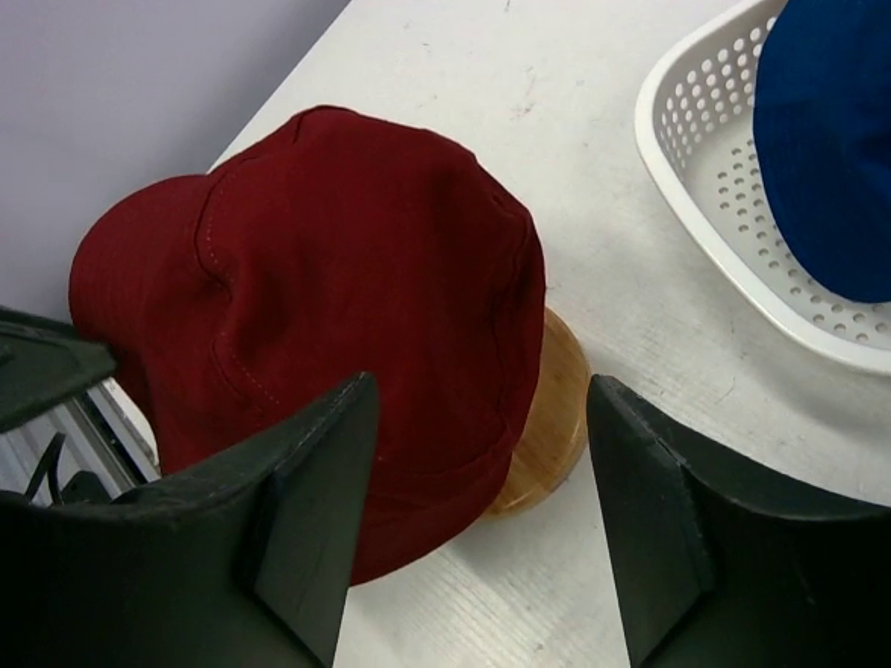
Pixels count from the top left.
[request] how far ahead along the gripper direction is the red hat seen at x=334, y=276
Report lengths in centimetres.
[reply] 5.2 cm.
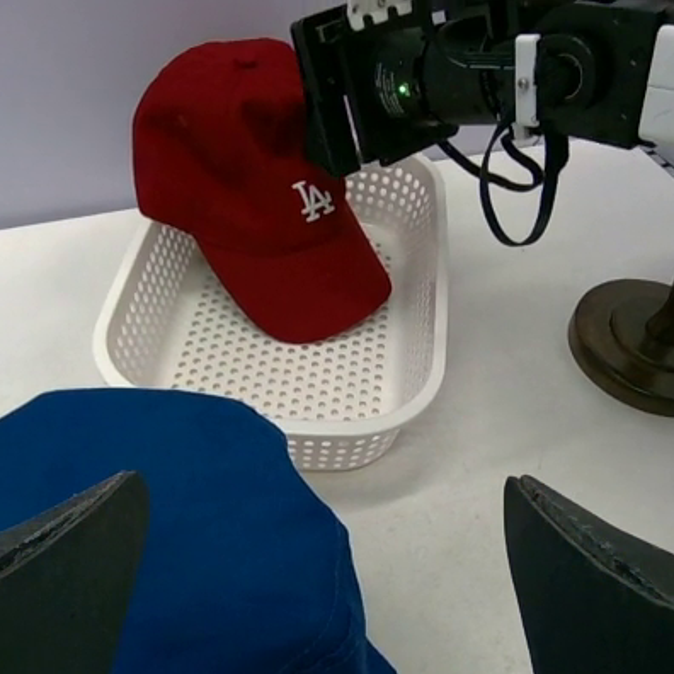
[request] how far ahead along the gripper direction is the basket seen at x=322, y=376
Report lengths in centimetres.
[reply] 28.7 cm.
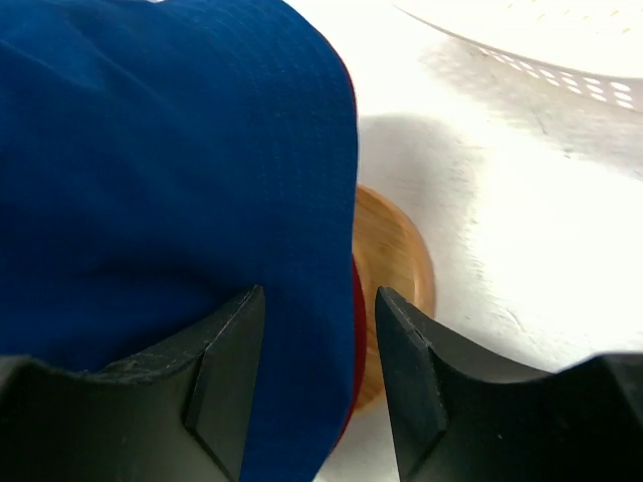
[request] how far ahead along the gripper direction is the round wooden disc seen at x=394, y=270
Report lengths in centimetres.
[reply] 4.8 cm.
